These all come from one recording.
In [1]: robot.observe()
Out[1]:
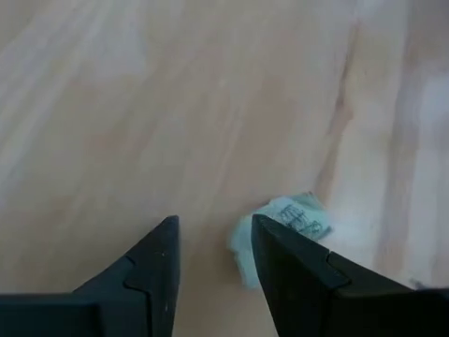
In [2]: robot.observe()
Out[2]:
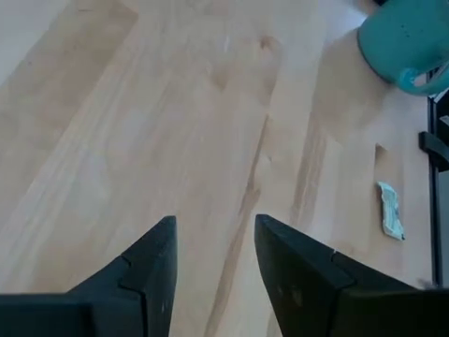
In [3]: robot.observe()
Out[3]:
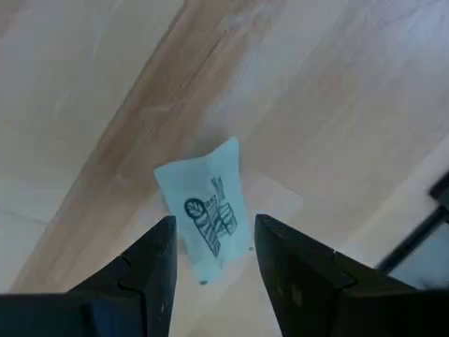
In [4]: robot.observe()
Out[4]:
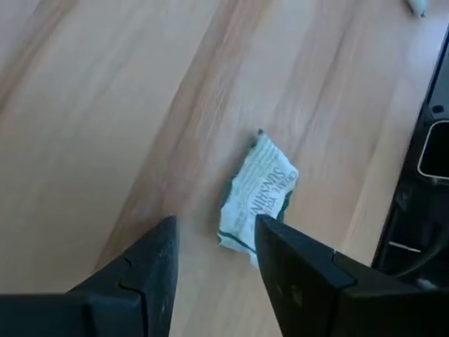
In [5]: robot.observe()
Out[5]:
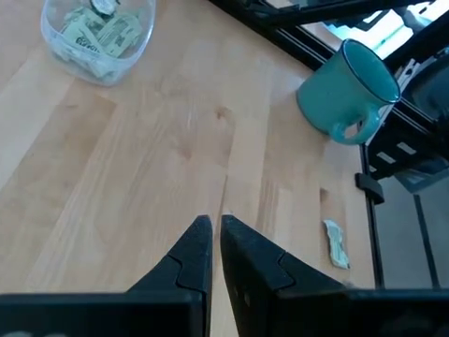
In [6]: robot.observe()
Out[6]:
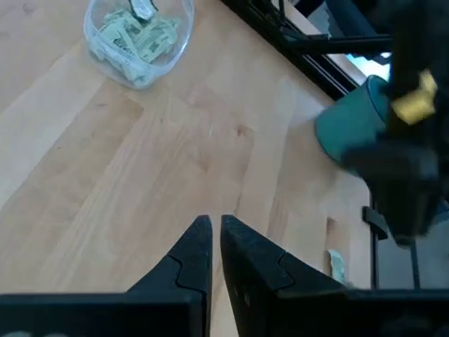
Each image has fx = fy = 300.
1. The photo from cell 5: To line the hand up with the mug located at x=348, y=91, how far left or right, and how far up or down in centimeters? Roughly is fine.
Right: 20 cm, up: 2 cm
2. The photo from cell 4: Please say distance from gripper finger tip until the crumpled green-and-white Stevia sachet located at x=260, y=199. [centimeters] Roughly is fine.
2 cm
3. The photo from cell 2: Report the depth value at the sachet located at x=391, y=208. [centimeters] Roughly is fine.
30 cm
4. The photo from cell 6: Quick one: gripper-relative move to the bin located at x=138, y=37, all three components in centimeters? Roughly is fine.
Left: 6 cm, up: 8 cm, forward: 26 cm
